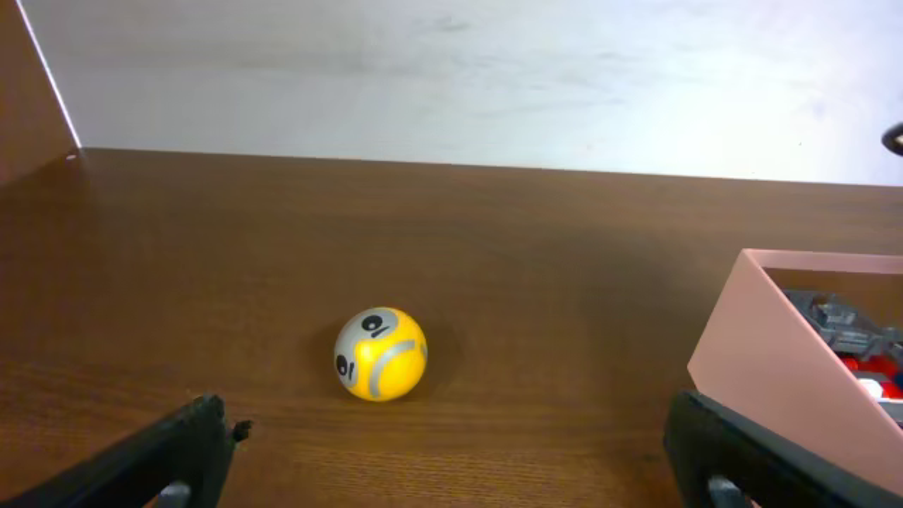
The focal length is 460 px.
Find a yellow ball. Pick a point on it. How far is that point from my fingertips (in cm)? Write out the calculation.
Where the fingertips would meet: at (449, 417), depth ≈ 9.5 cm
Yellow ball: at (380, 354), depth ≈ 27.3 cm
Ahead = object depth − fingertip depth = 27.3 − 9.5 = 17.8 cm
Right of the fingertips ≈ -4.3 cm
Down from the fingertips ≈ 2.6 cm
Total distance = √(ahead² + right² + down²) = √(17.8² + (-4.3)² + 2.6²) = 18.5 cm
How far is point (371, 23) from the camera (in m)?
0.54
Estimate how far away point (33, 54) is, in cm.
57.6
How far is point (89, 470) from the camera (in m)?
0.06
